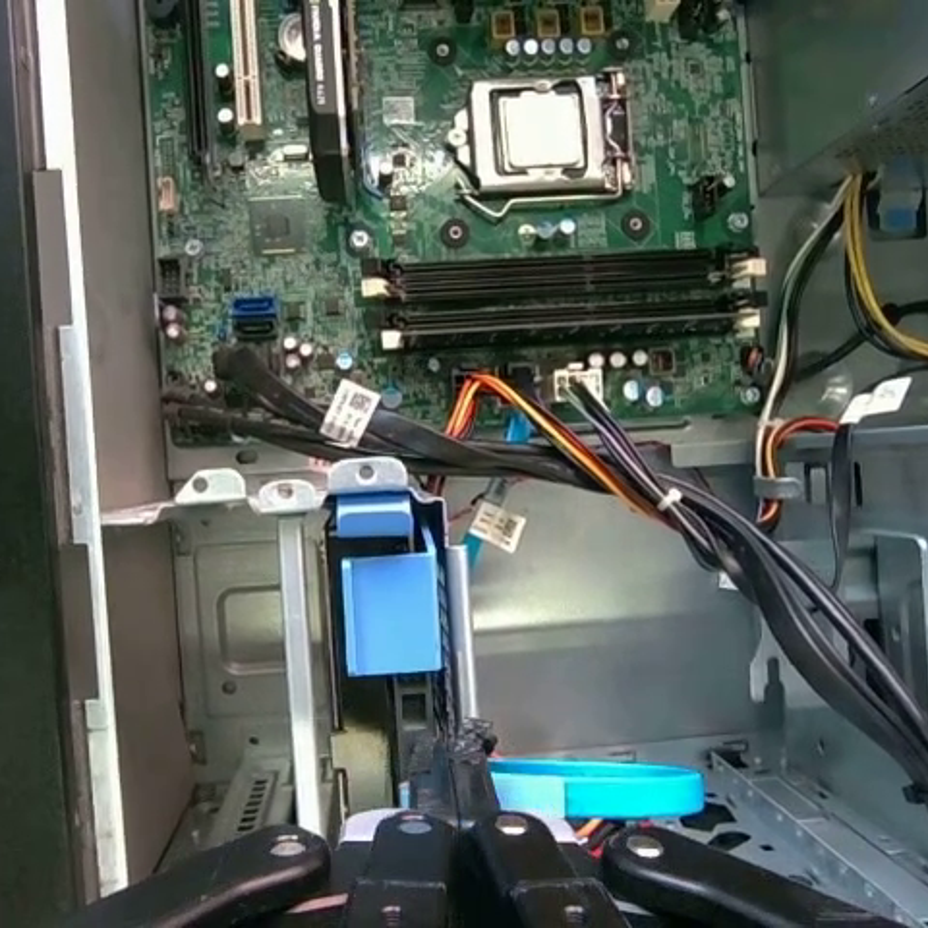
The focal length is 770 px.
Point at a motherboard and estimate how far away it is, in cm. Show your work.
Pixel: (416, 194)
Endpoints: (155, 211), (751, 211)
Apparent size = 751 - 155 = 596 px
Physical size ≈ 24.4 cm
Distance = focal length × physical size / apparent size = 770 × 24.4 / 596 = 31.5 cm
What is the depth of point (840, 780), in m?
0.287
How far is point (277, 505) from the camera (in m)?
0.167
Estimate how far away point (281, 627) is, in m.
0.321
